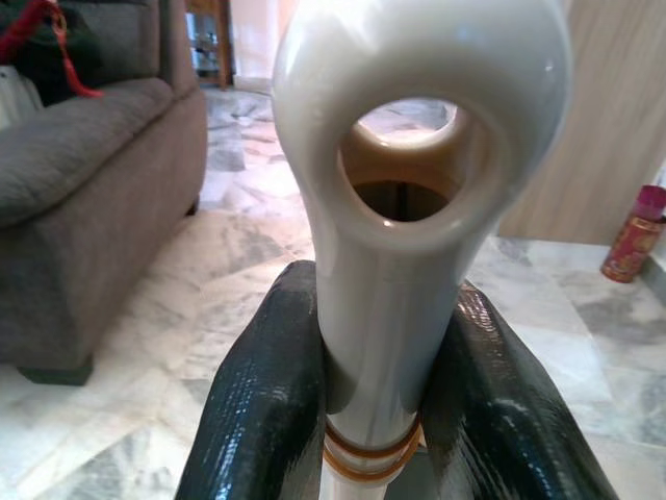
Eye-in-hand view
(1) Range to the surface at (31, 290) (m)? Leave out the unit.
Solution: 0.819
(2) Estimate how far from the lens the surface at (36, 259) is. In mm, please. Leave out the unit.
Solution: 809
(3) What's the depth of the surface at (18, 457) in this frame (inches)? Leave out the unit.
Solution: 32.9
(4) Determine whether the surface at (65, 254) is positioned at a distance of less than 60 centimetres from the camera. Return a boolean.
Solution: false
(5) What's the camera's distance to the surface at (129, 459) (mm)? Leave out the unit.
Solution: 829
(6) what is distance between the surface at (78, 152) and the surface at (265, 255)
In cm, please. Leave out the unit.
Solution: 65.8
